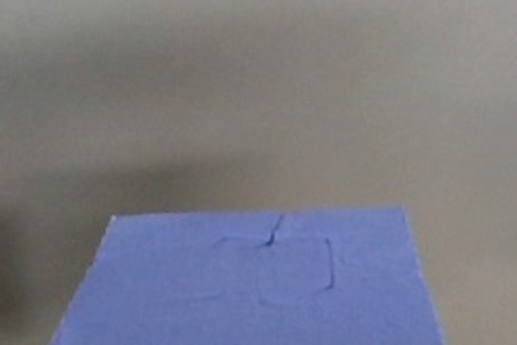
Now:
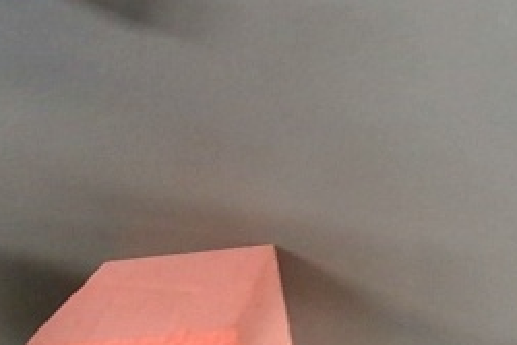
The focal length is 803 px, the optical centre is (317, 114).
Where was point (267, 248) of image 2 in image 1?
out of view
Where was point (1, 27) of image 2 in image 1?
out of view
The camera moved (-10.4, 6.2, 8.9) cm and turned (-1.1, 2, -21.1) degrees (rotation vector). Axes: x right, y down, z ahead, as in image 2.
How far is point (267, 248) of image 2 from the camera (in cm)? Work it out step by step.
In image 1: out of view, so can't triangulate
Depth ≈ 25.6 cm
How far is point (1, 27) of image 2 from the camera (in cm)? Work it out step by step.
In image 1: out of view, so can't triangulate
Depth ≈ 25.5 cm
